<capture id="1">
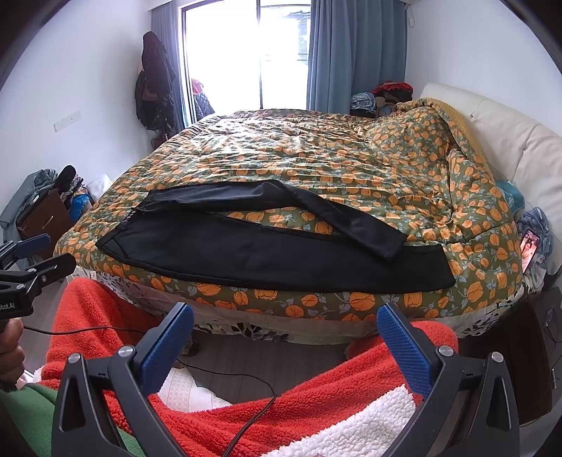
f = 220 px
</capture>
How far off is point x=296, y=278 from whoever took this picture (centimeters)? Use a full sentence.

The distance from the camera to point x=296, y=278 is 41.6 centimetres.

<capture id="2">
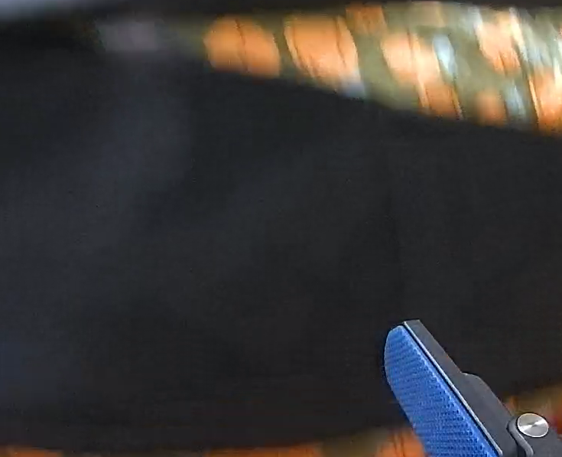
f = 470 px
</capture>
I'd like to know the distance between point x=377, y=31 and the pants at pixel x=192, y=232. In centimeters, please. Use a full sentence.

In the real scene, point x=377, y=31 and the pants at pixel x=192, y=232 are separated by 18.3 centimetres, point to point.

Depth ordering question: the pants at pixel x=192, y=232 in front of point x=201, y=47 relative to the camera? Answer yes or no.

yes

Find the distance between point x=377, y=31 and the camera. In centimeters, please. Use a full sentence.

Point x=377, y=31 is at a depth of 28.3 centimetres.

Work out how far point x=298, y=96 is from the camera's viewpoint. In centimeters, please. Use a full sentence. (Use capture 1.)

Point x=298, y=96 lies at roughly 223.7 centimetres from the camera.

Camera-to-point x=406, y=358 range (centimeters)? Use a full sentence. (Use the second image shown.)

The camera's distance to point x=406, y=358 comes out to 10.9 centimetres.

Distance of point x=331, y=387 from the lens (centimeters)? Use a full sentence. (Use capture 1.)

From the lens, point x=331, y=387 is about 21.6 centimetres away.

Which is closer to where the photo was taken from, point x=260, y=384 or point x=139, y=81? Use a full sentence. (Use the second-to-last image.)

When point x=260, y=384 and point x=139, y=81 are compared by distance to the camera, the closer is point x=260, y=384.

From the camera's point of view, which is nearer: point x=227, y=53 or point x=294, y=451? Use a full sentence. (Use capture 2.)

Looking at point x=227, y=53 and point x=294, y=451, what sits nearer the lens is point x=294, y=451.

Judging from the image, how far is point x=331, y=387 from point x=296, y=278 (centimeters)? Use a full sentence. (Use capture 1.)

The estimated distance from point x=296, y=278 to point x=331, y=387 is 22.8 centimetres.

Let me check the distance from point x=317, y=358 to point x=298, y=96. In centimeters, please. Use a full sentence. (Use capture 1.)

The actual distance between point x=317, y=358 and point x=298, y=96 is close to 267.9 centimetres.

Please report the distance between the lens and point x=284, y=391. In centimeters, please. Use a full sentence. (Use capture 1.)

Measured from the camera, point x=284, y=391 is 62.6 centimetres away.

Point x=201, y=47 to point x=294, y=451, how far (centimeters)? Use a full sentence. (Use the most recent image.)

In the real scene, point x=201, y=47 and point x=294, y=451 are separated by 21.4 centimetres, point to point.

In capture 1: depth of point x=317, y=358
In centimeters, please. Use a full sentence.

In camera coordinates, point x=317, y=358 has a depth of 71.6 centimetres.

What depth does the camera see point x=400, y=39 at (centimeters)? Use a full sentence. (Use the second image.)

The estimated depth of point x=400, y=39 from the camera is 28.5 centimetres.

